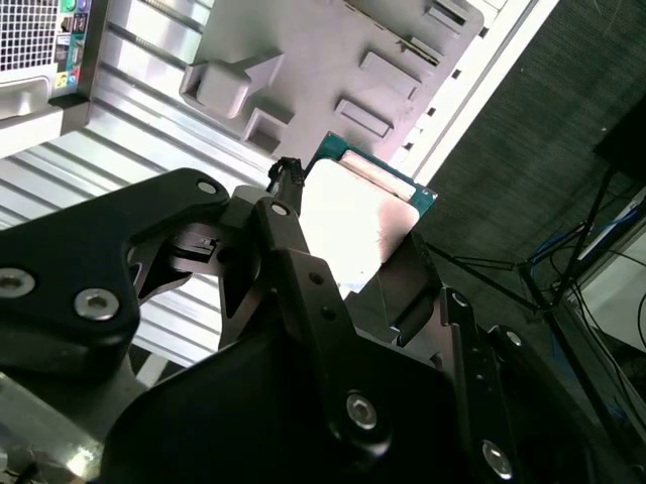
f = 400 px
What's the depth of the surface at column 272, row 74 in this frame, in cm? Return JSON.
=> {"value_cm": 37.5}
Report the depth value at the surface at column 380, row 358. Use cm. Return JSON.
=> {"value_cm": 8.6}
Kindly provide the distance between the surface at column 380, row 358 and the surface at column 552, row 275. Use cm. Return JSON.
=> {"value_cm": 149.5}
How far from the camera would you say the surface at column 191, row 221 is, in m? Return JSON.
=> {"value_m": 0.098}
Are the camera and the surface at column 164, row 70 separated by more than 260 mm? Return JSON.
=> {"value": true}
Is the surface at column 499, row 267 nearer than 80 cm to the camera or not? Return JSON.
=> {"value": false}
